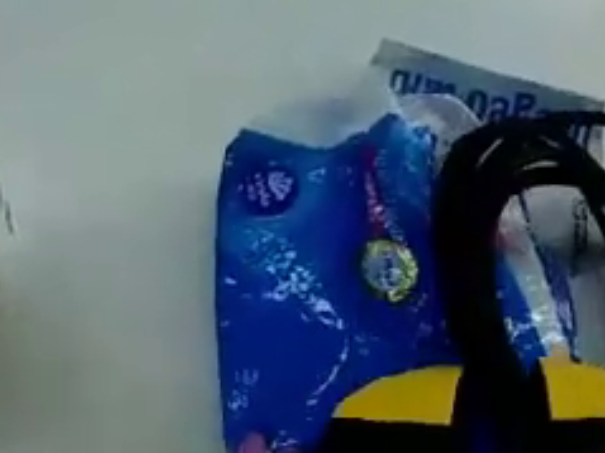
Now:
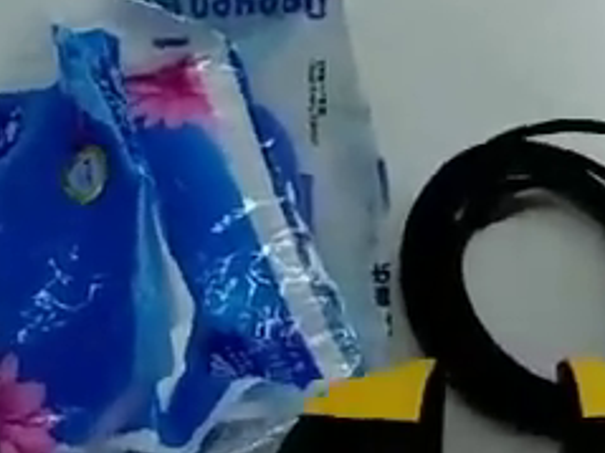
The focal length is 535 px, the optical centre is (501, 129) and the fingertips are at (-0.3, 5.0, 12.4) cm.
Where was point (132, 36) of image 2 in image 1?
[448, 137]
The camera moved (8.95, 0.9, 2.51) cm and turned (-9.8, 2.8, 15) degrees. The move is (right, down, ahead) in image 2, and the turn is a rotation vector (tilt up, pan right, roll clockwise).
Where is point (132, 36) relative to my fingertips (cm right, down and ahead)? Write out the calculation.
Same point in image 1: (448, 137)
Lens distortion: too large to triangulate
Depth ≈ 15.9 cm
Right of the camera ≈ -13.4 cm
Down from the camera ≈ -3.4 cm
From the fingertips = (right, down, depth) - fingertips = (-13.4, -3.4, 15.9) - (-0.3, 5.0, 12.4) = (-13.1, -8.4, 3.5) cm
Between the fingers? no
